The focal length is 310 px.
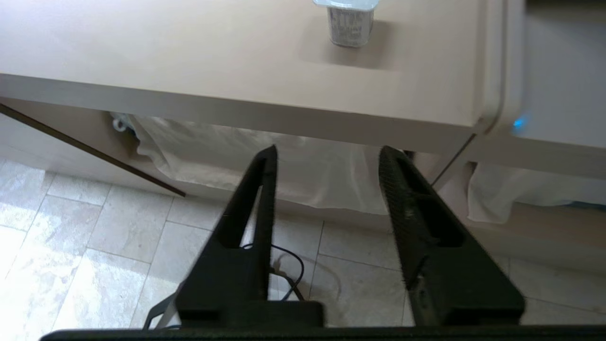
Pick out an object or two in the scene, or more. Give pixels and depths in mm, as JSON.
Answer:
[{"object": "cup", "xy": [349, 23], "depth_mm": 311}]

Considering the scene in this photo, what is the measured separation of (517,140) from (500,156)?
0.054 m

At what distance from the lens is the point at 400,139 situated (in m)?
0.348

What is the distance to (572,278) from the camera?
0.988 m

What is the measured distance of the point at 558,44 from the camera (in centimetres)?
30.0

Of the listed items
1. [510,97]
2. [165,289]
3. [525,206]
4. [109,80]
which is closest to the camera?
[510,97]

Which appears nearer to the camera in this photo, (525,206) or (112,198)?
(525,206)

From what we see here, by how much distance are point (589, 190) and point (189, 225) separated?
125.0cm

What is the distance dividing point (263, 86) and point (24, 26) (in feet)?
1.347

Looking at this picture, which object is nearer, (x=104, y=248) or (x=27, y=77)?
(x=27, y=77)

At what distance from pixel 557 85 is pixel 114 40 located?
523mm

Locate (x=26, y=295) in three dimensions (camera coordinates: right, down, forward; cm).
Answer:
(-123.4, 55.4, 136.7)

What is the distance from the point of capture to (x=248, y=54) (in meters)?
0.366

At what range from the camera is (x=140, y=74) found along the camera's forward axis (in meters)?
0.386

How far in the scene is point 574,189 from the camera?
1.913ft

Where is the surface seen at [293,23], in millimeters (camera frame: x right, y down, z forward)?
(-13, -178, 370)

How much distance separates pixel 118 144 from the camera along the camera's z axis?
34.27 inches

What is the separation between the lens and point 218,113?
0.387 m
